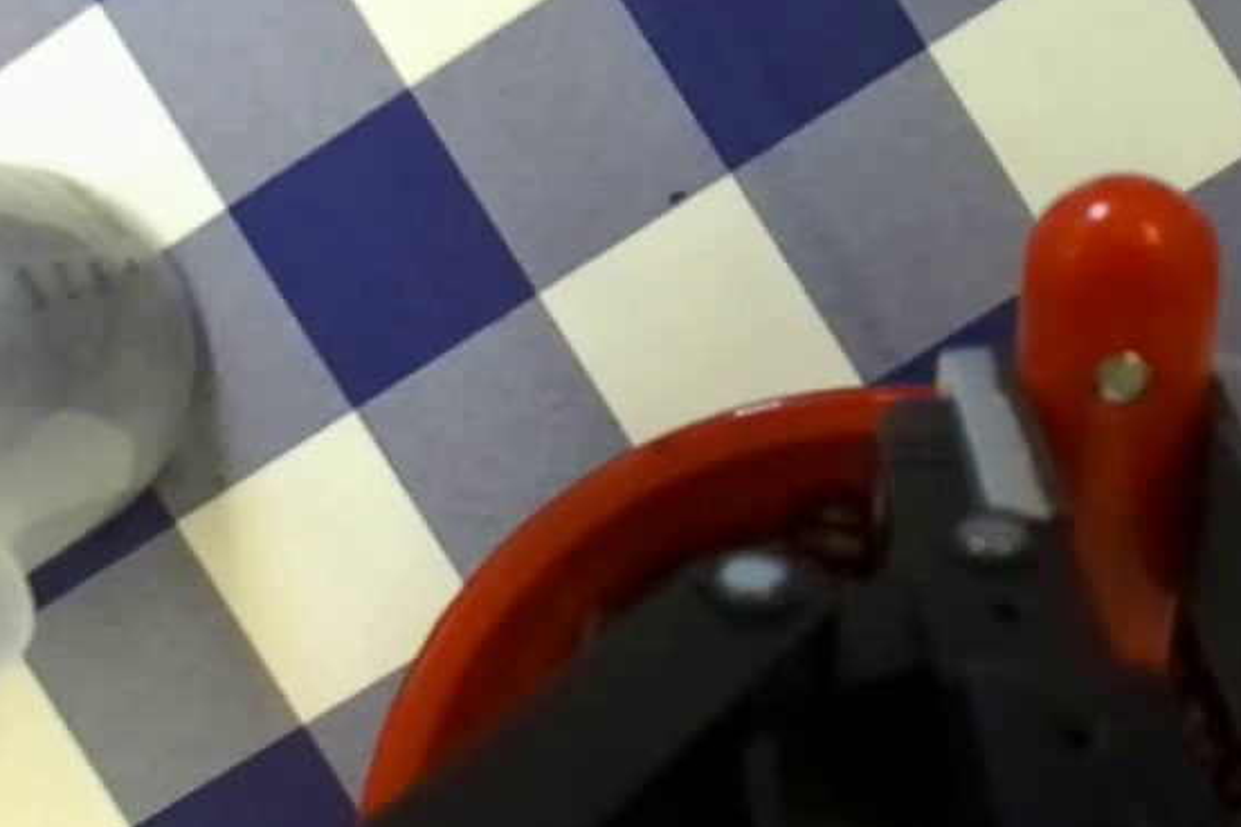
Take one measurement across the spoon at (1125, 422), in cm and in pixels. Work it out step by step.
True size ≈ 1.6 cm
Opposite edges: (1033, 414), (1206, 429)
Size in pixels = √((1206 - 1033)² + (429 - 414)²) = 174 px
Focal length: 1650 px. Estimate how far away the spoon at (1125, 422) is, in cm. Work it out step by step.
Distance = focal length × true size / size in pixels = 1650 × 1.6 / 174 = 15.2 cm
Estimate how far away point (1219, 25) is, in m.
0.274
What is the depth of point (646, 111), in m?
0.286
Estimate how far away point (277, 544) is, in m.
0.301
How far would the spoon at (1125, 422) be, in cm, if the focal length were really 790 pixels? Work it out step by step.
Distance = focal length × true size / size in pixels = 790 × 1.6 / 174 = 7.3 cm
